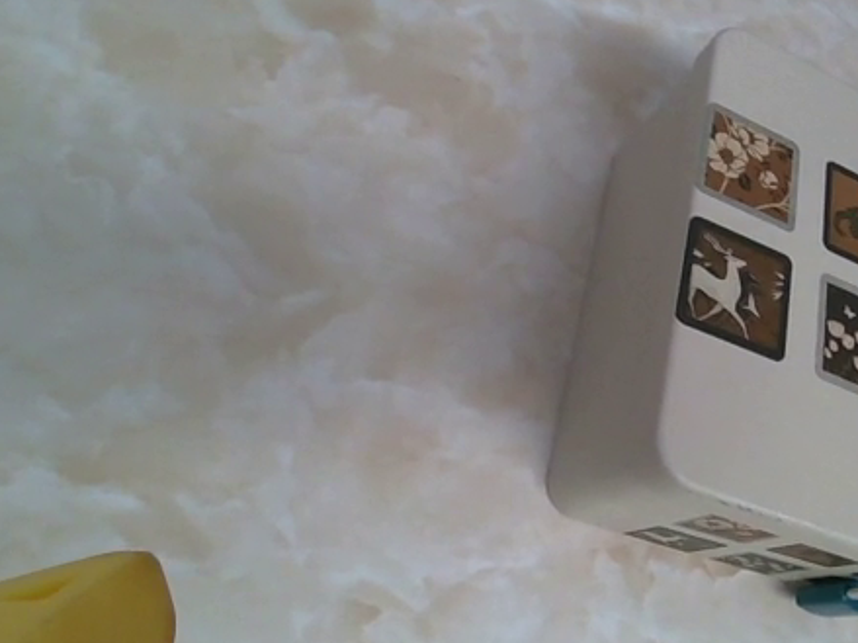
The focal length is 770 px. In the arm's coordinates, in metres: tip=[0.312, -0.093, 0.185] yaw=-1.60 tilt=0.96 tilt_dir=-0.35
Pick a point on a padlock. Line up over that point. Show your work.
Padlock: at (845, 595)
Going straight down, the gripper lands at: (319, 639)
Gap right in the image ≈ 0.179 m
Gap up in the image ≈ 0.018 m
Image right, in the arm's axes = (cos(yaw), sin(yaw)) = (cos(-1.60), sin(-1.60)) = (-0.029, -1.000)
Image up, in the arm's axes = (-sin(yaw), cos(yaw)) = (1.000, -0.029)
Move = gap right · image right + gap up · image up = 0.179 · (-0.029, -1.000) + 0.018 · (1.000, -0.029) = (0.013, -0.180) m
Goal = tip + move = (0.312, -0.093) + (0.013, -0.180) = (0.325, -0.273) m
Length of the move = √(0.013² + (-0.180)²) = 0.180 m
Lined up already (within 0.02 m)? 0.180 ≥ 0.02, so no
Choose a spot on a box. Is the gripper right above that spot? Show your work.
Box: at (853, 448)
Going straight down, the gripper lands at: (319, 639)
Gap right in the image ≈ 0.139 m
Gap up in the image ≈ 0.056 m
Image right, in the arm's axes = (cos(yaw), sin(yaw)) = (cos(-1.60), sin(-1.60)) = (-0.029, -1.000)
Image up, in the arm's axes = (-sin(yaw), cos(yaw)) = (1.000, -0.029)
Move = gap right · image right + gap up · image up = 0.139 · (-0.029, -1.000) + 0.056 · (1.000, -0.029) = (0.052, -0.141) m
Goal = tip + move = (0.312, -0.093) + (0.052, -0.141) = (0.364, -0.234) m
Length of the move = √(0.052² + (-0.141)²) = 0.150 m
Lined up (within 0.02 m)? 0.150 ≥ 0.02, so no
